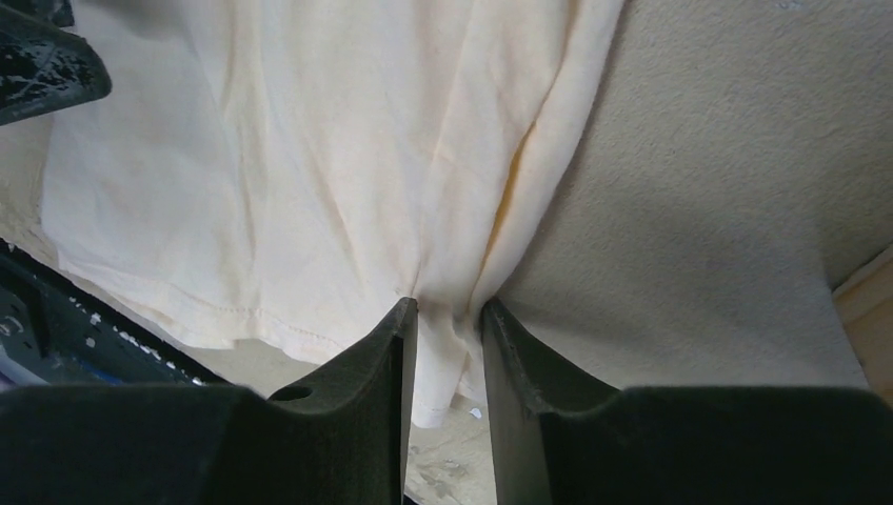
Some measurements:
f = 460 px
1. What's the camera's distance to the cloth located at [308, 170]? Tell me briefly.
Measured from the camera, the cloth is 144 mm away.
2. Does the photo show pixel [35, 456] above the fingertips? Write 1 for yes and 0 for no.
0.
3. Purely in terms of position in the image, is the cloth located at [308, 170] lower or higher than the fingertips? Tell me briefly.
The cloth located at [308, 170] is higher in the image.
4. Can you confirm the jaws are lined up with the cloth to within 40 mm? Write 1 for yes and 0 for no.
0
